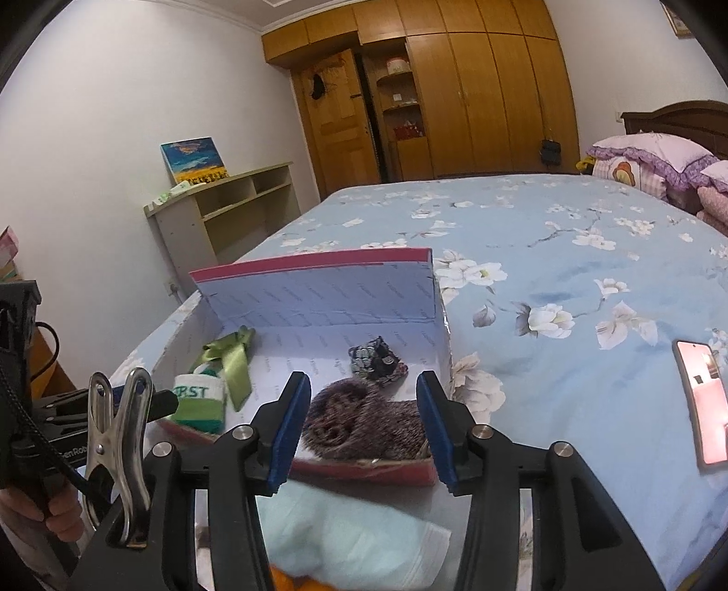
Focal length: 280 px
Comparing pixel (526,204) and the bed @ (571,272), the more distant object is pixel (526,204).
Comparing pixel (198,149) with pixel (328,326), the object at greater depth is pixel (198,149).
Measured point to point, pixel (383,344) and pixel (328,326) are 106 mm apart.
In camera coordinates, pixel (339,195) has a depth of 1254 mm.
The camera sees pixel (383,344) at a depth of 215 mm.
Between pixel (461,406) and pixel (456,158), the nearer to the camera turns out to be pixel (461,406).
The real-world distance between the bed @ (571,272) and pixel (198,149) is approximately 2086 mm.
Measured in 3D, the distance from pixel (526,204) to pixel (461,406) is 758 mm.
